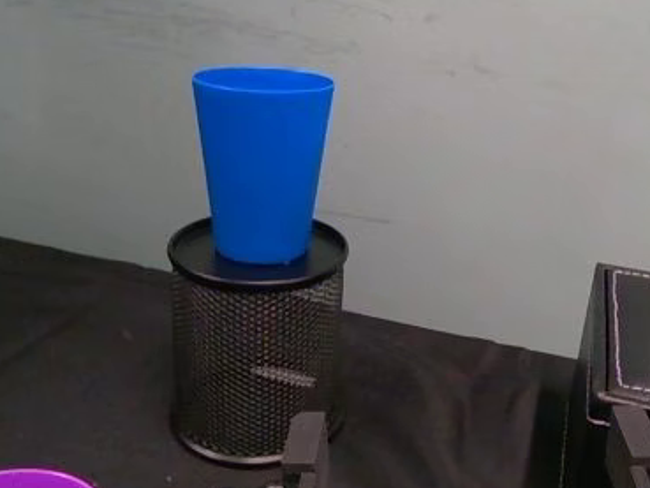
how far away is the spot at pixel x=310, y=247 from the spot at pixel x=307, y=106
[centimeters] Around 7.8 cm, point to point.
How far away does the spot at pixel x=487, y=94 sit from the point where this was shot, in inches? Close to 26.9 in.
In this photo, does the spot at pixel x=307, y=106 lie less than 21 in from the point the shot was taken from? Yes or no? Yes
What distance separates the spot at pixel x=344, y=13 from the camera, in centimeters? It's roughly 70.4 cm from the lens.
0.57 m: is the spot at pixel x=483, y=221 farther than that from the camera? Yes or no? Yes
